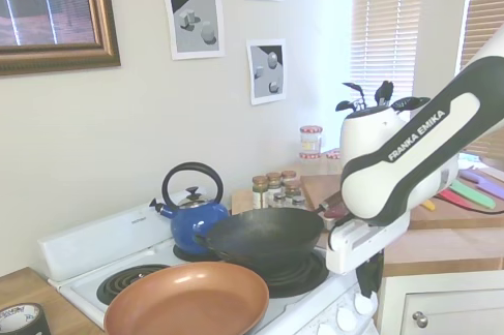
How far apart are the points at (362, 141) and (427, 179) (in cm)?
11.9
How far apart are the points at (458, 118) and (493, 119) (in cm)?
3.0
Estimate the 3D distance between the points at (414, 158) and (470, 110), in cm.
7.6
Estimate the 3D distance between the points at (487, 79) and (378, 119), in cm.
20.7
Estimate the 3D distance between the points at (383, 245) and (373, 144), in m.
0.208
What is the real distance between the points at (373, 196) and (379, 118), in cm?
14.7
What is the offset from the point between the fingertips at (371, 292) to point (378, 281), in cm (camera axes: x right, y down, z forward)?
0.8, -2.2, -1.6
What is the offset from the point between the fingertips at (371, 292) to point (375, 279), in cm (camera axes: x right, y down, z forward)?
0.3, -2.6, -1.2
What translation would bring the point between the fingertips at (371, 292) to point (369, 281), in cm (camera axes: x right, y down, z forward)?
-1.4, -2.5, -3.3
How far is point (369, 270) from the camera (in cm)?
73.4
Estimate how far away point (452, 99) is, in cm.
41.7
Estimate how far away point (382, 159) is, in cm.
49.6
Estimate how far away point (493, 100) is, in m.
0.390
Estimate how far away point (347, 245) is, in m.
0.658
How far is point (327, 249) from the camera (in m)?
0.679
